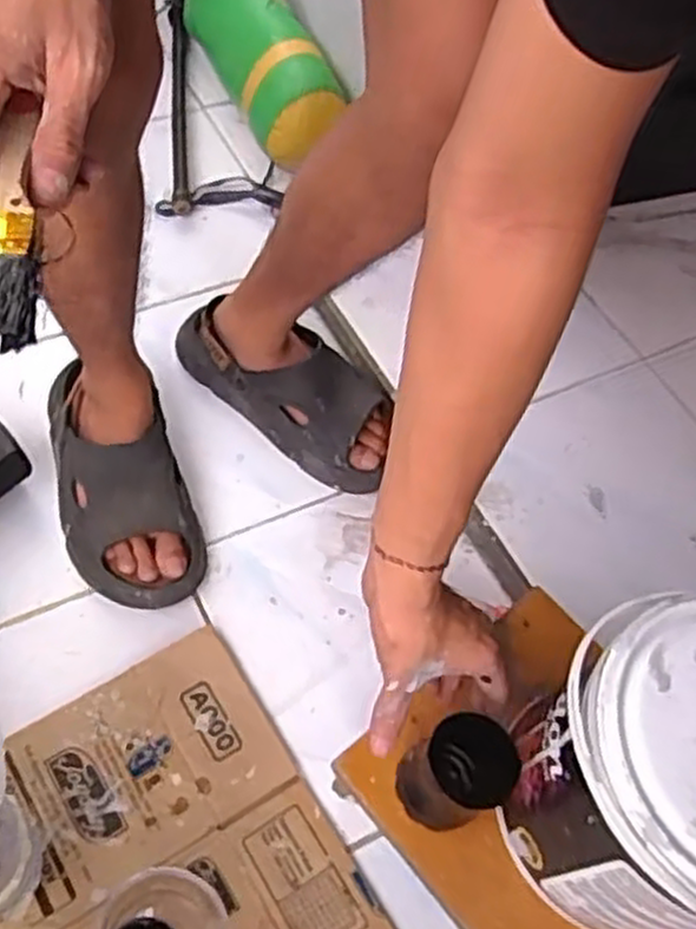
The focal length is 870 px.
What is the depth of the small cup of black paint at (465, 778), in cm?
58.5
